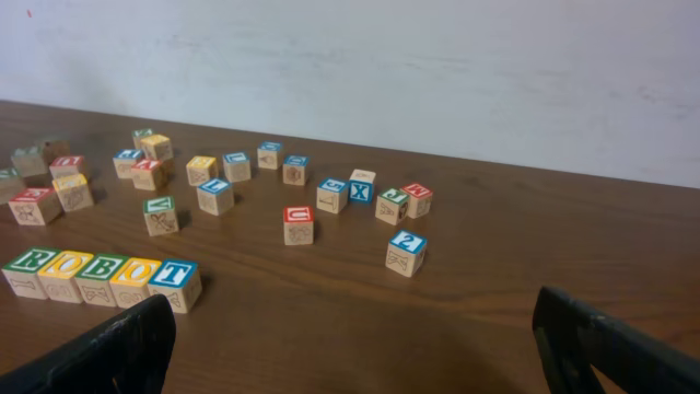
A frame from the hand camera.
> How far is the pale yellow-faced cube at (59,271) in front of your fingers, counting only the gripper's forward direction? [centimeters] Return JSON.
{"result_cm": 16.3}
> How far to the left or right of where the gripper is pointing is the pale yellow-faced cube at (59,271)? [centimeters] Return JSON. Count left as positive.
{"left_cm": 23.6}
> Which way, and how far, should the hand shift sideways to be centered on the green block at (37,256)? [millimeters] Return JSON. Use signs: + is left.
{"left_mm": 267}
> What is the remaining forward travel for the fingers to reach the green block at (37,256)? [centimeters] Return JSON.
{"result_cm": 18.0}
